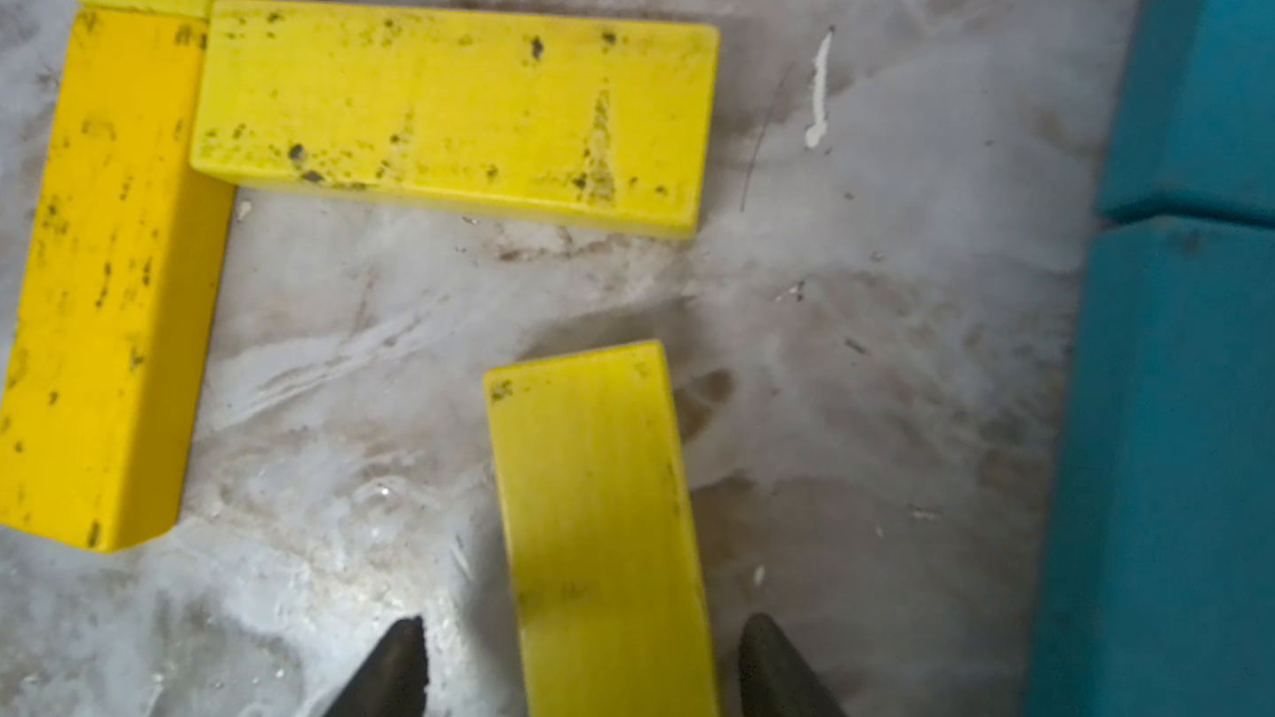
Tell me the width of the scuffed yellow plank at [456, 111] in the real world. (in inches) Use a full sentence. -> The real width of the scuffed yellow plank at [456, 111] is roughly 1.2in.
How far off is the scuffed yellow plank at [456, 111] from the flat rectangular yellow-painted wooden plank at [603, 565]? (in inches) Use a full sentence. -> The segment joining the flat rectangular yellow-painted wooden plank at [603, 565] and the scuffed yellow plank at [456, 111] has a length of 2.7in.
